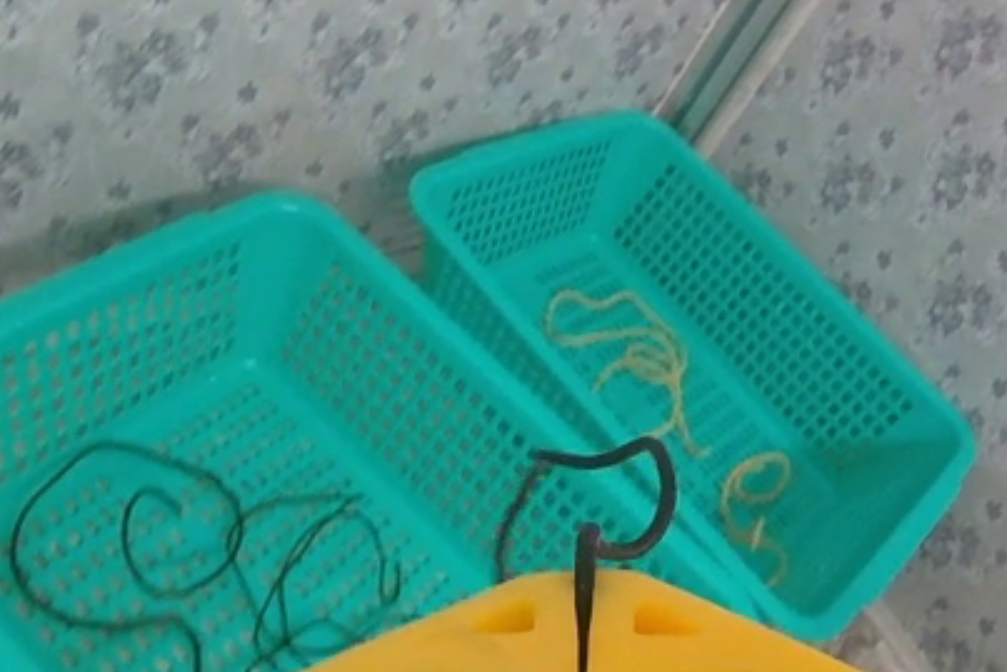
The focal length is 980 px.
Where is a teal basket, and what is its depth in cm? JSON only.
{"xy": [595, 208], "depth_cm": 77.5}
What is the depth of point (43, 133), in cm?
46.5
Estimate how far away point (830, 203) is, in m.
0.721
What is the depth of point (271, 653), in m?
0.467
